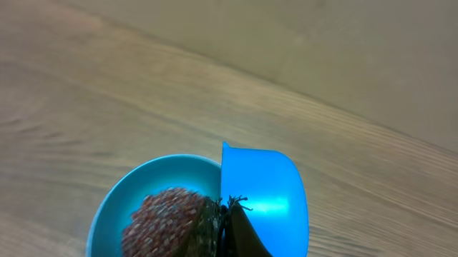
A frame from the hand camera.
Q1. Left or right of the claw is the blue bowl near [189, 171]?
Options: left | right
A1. left

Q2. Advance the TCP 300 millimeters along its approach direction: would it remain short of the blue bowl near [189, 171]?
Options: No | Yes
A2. No

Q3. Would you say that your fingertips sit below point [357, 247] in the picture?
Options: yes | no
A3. no

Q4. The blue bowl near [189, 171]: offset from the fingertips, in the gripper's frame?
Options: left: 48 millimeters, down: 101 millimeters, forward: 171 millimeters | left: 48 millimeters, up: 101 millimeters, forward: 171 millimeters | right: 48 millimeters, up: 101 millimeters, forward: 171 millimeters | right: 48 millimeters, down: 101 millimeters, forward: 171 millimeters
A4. left: 48 millimeters, down: 101 millimeters, forward: 171 millimeters

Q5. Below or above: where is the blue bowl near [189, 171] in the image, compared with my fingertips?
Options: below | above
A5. above

